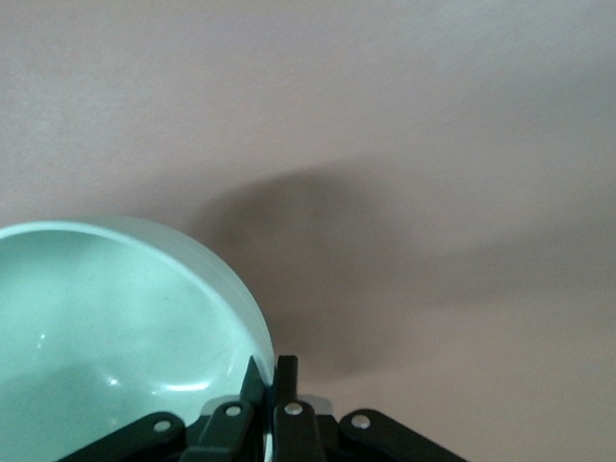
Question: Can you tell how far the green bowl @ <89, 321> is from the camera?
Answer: 19.0 cm

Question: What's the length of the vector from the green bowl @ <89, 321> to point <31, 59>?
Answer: 14.4 cm

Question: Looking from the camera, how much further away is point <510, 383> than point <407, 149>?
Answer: 3.8 cm

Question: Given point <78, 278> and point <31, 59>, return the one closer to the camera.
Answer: point <78, 278>

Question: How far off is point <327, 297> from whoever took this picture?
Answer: 24.1 cm

